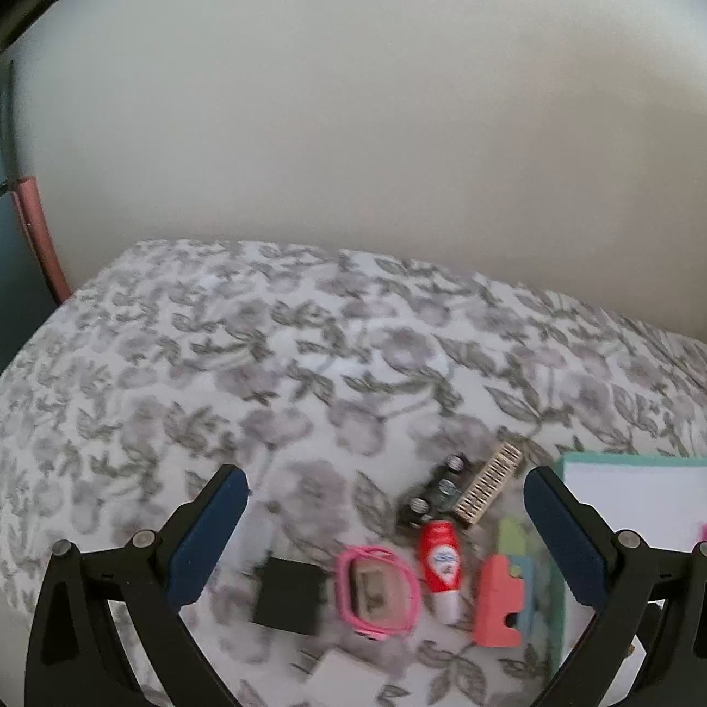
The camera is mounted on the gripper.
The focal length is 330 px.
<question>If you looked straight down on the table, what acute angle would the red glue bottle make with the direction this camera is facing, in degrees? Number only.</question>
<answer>4</answer>
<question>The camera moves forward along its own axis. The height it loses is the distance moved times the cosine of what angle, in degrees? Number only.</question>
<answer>45</answer>
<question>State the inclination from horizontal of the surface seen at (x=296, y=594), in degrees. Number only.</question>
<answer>4</answer>
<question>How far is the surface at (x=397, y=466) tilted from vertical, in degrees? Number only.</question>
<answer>90</answer>
